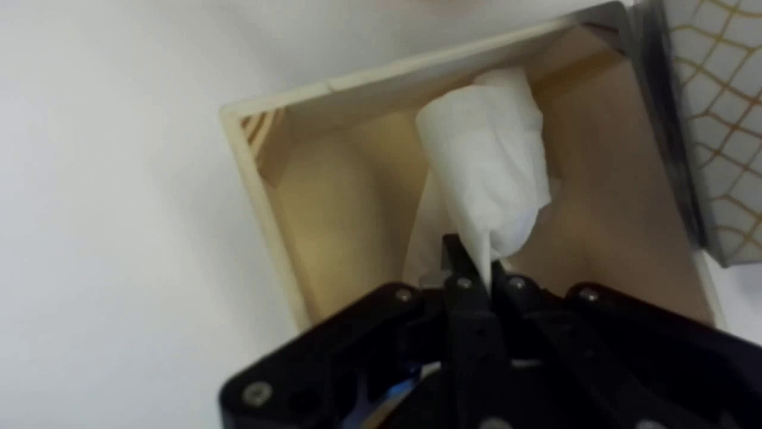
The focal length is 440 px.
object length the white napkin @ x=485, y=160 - 5.6 cm
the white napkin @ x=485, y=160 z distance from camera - 14.1 cm
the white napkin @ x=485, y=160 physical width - 3.7 cm
